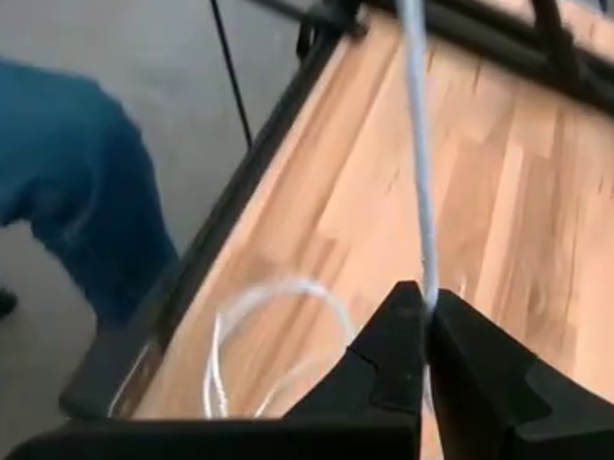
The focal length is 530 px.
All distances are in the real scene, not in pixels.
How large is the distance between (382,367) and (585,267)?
417 millimetres

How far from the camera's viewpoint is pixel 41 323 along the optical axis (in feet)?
3.45

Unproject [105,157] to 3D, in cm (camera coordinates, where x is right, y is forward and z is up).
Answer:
(-18.2, 50.9, 6.6)

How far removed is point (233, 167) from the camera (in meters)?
1.30

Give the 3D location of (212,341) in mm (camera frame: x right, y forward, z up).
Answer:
(-58, 344, -70)

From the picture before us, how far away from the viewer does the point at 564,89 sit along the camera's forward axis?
20.30 inches

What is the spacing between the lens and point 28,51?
137.2 centimetres

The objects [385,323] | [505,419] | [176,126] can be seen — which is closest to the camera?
[505,419]

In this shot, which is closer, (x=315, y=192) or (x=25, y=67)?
(x=315, y=192)

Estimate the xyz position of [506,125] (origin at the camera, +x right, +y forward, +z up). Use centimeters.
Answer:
(19.2, 48.6, 10.0)

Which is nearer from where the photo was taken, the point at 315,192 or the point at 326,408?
the point at 326,408

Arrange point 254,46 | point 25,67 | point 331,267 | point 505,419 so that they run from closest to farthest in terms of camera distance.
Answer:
point 505,419, point 331,267, point 25,67, point 254,46

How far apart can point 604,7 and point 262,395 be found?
2044 mm

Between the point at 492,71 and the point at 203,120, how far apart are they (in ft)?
3.12

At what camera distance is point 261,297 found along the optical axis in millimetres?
364

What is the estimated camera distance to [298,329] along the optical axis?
35.7 centimetres

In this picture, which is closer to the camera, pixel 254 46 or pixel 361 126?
pixel 361 126

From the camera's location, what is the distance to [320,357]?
0.35 m

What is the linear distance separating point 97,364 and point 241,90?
122.3 centimetres

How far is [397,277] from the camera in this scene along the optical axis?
387 millimetres

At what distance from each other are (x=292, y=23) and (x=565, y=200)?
1.30m

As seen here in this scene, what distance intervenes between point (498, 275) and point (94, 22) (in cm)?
139.3

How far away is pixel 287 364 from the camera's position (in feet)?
1.13
